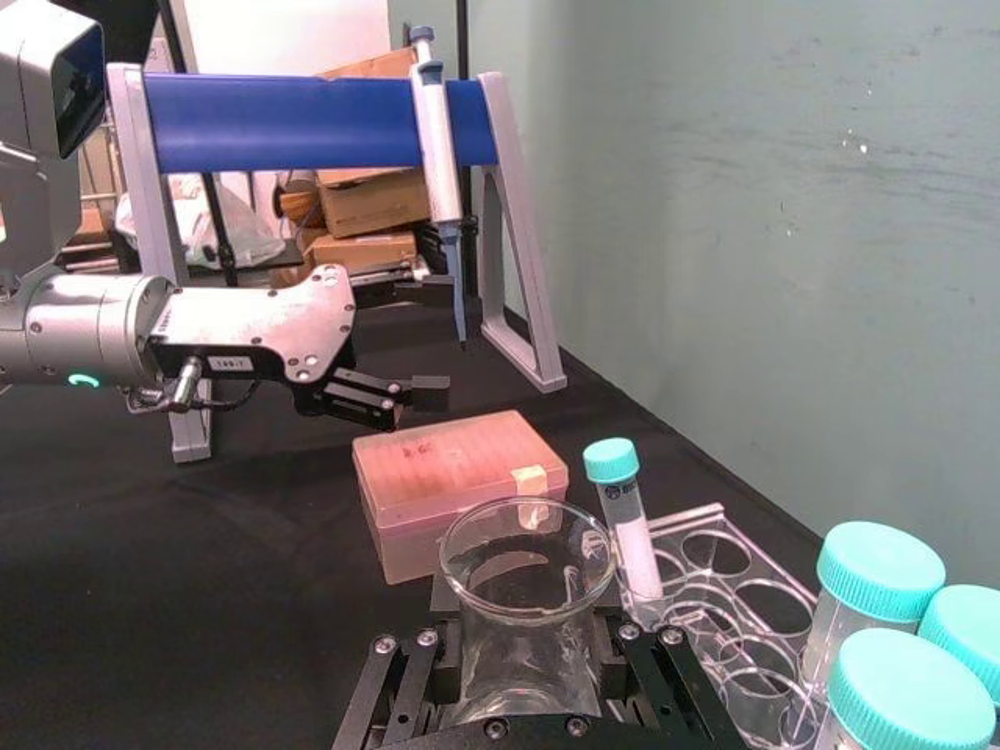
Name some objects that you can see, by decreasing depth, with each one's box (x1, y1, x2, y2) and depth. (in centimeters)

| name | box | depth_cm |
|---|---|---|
| brown cardboard box | [320, 170, 430, 239] | 176.9 |
| brown cardboard box | [306, 231, 417, 273] | 175.0 |
| brown cardboard box | [317, 47, 416, 186] | 164.8 |
| clear plastic bag | [116, 175, 284, 270] | 121.4 |
| white and blue pipette | [409, 27, 467, 345] | 46.4 |
| pink plastic box | [353, 411, 569, 584] | 35.6 |
| centrifuge tube with teal cap | [583, 438, 667, 631] | 24.9 |
| clear jar with teal lid | [802, 522, 945, 700] | 18.8 |
| clear jar with teal lid | [919, 584, 1000, 748] | 17.0 |
| clear jar with teal lid | [816, 628, 995, 750] | 15.1 |

